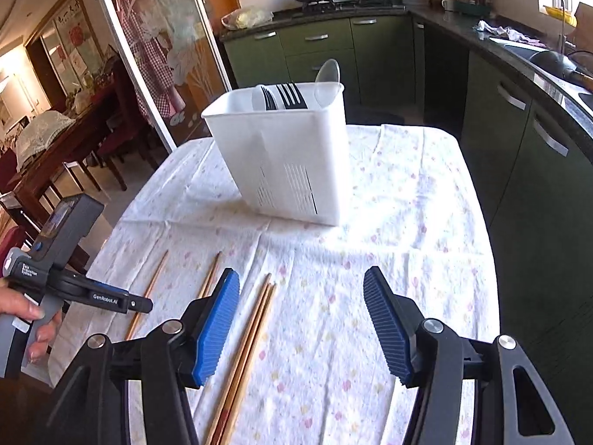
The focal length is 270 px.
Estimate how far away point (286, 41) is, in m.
1.54
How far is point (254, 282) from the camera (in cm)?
29.5
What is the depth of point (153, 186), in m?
0.49
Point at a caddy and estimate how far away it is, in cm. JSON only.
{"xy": [287, 165], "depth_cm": 27.2}
